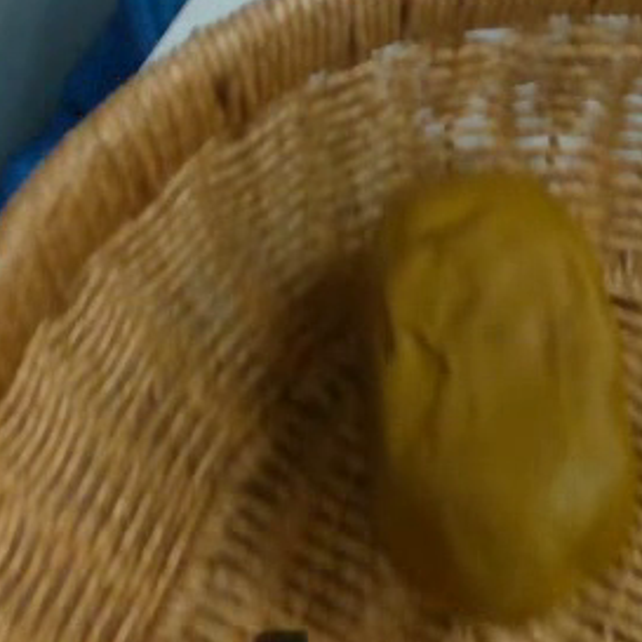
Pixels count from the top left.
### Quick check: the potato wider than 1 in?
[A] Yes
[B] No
A

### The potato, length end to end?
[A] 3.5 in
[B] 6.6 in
A

